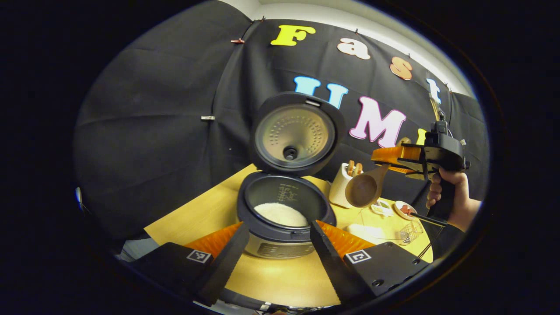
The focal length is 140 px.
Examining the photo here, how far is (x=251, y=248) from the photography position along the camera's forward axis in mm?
226

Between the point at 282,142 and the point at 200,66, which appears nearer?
the point at 282,142

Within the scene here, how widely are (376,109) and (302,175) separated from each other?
0.695 metres

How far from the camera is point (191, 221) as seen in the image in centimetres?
30.9

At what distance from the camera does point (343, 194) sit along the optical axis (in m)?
0.544

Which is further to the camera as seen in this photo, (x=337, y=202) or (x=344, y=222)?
(x=337, y=202)

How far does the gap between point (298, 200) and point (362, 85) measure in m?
0.828

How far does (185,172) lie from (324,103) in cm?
90.1

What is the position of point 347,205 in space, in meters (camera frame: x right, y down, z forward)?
(0.304, 0.230, 0.548)

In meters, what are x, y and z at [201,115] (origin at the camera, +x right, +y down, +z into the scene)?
(-0.506, -0.335, 0.759)

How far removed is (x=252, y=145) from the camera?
349 mm

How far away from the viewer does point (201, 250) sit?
7.2cm

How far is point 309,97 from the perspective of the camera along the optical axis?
0.262 m

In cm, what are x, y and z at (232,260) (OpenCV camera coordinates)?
(-3.8, 9.2, 8.1)

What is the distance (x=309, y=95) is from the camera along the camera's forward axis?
0.878 ft

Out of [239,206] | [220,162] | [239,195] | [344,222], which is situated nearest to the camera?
[239,206]

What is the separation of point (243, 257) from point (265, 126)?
0.370 m

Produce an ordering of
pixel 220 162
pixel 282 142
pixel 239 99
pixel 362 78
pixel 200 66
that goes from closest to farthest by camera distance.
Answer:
pixel 282 142
pixel 200 66
pixel 362 78
pixel 239 99
pixel 220 162

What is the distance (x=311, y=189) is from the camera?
382 millimetres

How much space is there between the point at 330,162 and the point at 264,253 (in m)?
0.710

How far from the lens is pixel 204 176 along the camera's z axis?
3.112ft

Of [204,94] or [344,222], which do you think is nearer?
[344,222]

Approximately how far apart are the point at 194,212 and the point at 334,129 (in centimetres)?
48.1
